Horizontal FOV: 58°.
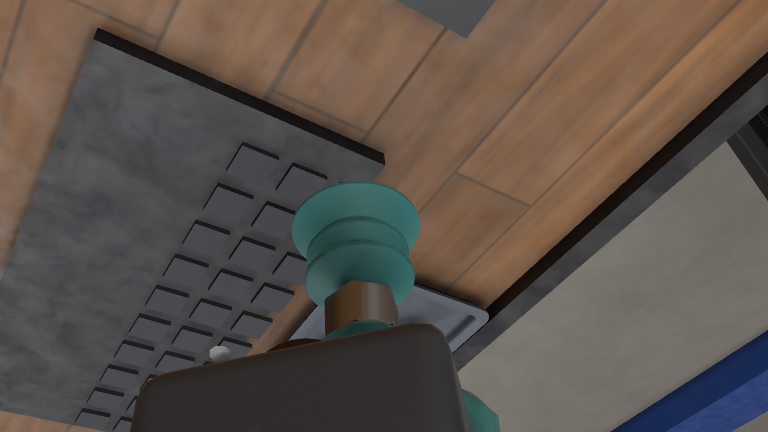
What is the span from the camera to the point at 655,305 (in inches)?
95.55

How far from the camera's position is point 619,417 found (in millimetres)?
2970

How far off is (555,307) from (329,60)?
195.9 centimetres

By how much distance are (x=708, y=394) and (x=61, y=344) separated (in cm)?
257.3

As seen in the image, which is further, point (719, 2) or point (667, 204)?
point (667, 204)

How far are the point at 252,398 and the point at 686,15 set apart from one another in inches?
24.29

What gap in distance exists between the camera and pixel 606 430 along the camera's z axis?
3.042 meters

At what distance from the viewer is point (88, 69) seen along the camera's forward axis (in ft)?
1.830

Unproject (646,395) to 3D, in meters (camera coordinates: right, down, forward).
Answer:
(1.080, 0.739, 2.858)

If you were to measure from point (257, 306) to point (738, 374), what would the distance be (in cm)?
242.9

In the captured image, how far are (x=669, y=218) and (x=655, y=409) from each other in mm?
1140

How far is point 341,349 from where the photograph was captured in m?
0.066

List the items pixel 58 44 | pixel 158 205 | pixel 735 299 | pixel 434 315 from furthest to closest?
pixel 735 299
pixel 434 315
pixel 158 205
pixel 58 44

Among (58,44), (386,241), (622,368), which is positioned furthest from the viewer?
(622,368)

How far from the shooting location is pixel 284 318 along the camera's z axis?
0.831 metres

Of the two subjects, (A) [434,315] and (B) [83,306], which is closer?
(B) [83,306]

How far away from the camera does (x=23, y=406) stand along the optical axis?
34.84 inches

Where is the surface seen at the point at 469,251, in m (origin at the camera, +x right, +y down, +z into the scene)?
(0.095, 0.040, 0.774)

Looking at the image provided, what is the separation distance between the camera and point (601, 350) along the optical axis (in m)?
2.598

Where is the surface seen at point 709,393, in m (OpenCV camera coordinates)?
(1.269, 0.692, 2.707)

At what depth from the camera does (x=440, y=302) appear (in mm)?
801

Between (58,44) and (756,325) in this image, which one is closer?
(58,44)

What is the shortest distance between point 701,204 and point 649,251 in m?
0.225
